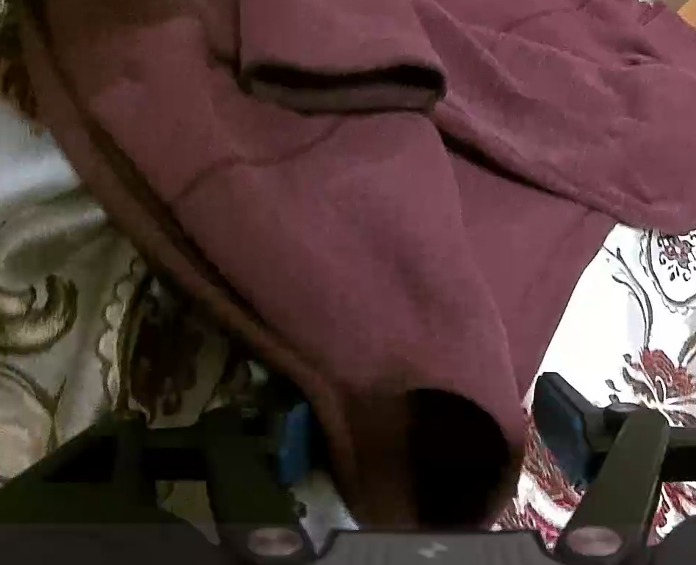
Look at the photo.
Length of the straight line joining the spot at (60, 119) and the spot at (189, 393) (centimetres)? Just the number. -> 9.6
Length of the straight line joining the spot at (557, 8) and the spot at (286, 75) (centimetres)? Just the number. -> 23.6
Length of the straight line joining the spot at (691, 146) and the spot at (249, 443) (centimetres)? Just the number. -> 30.9
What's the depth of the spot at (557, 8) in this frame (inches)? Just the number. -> 12.7
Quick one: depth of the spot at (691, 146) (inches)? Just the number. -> 10.7
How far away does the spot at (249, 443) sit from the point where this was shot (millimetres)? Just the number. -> 86
